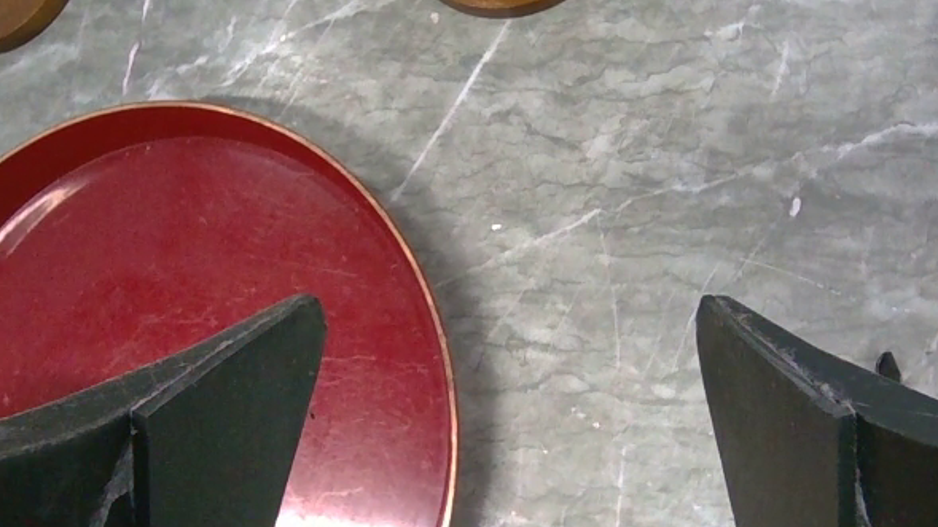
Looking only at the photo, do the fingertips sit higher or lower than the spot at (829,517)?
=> higher
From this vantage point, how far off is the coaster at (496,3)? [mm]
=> ~318 mm
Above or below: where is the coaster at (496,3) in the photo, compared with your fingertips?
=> above
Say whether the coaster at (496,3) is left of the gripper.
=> yes
